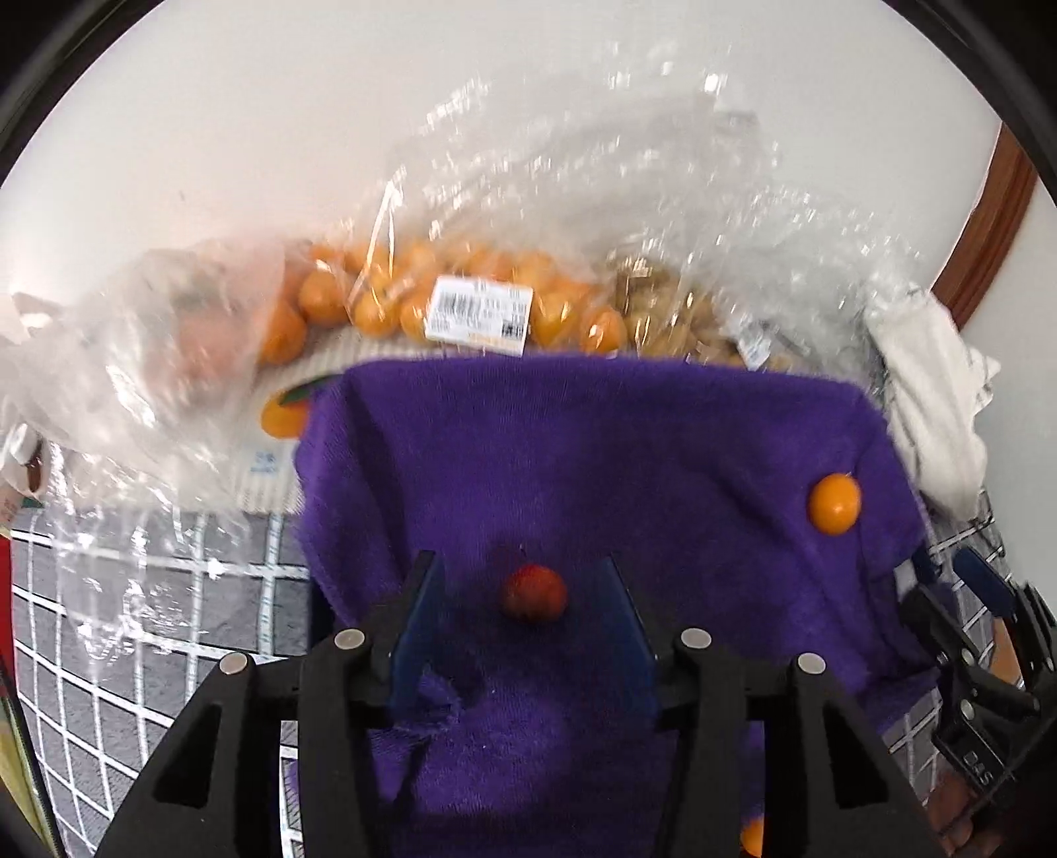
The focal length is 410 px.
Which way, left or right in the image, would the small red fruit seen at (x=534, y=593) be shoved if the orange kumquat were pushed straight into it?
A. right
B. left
B. left

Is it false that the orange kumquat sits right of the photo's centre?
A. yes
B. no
B. no

